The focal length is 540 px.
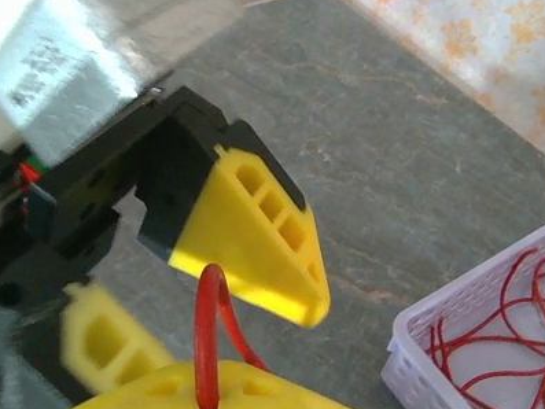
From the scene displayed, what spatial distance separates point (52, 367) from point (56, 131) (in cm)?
5.1

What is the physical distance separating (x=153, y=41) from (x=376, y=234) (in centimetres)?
43.8

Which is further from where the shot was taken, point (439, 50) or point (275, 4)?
point (275, 4)

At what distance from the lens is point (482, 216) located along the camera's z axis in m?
0.54

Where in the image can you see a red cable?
(210, 316)

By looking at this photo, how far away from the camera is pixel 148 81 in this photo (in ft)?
0.31

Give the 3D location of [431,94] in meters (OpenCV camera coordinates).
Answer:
(0.188, -0.132, 0.658)

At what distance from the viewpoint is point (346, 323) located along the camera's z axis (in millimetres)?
447

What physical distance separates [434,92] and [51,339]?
0.62 metres

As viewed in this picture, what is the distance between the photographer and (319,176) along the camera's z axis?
551 millimetres

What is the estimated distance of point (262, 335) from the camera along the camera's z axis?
1.412 ft

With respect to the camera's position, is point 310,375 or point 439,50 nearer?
point 310,375

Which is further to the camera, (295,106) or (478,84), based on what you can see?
(478,84)

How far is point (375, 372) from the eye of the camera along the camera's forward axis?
0.42 m

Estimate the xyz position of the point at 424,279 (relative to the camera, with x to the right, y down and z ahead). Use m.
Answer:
(0.131, 0.065, 0.484)

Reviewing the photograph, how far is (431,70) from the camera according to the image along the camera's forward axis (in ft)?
2.27

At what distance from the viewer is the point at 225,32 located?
0.70 m
